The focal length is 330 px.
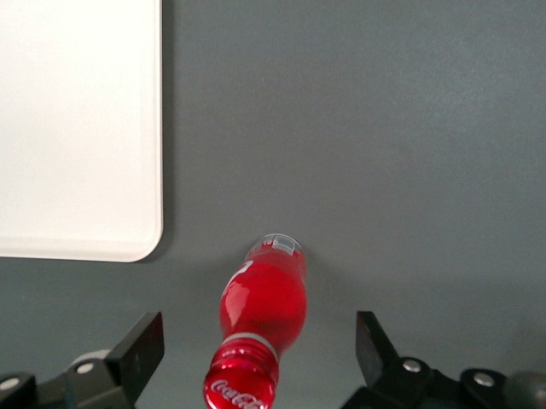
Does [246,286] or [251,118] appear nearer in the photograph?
[246,286]

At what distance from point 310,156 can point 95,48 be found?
0.213 meters

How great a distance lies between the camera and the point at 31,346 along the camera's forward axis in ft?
1.064

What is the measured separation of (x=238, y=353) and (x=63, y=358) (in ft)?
0.946

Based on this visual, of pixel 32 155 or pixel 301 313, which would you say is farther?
pixel 32 155

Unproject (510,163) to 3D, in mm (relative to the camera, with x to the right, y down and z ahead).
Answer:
(205, -37, 285)

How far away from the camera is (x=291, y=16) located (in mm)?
279

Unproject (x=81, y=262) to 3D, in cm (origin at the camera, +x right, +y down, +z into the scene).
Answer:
(-18.7, 5.6, 31.3)

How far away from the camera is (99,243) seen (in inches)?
12.17

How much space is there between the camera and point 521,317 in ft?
0.984

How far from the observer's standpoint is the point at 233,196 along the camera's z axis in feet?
0.981

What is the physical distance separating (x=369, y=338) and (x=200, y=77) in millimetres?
257

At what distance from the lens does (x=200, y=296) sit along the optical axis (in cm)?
31.1

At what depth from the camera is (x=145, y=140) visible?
11.63 inches

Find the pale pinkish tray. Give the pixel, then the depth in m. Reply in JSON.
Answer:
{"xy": [103, 128], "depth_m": 0.296}

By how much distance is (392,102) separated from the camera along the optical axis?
28.4 centimetres

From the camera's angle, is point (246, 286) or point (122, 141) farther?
point (122, 141)

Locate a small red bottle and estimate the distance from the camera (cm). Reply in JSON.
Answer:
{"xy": [258, 322], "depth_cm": 16.6}

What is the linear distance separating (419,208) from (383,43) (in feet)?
0.482
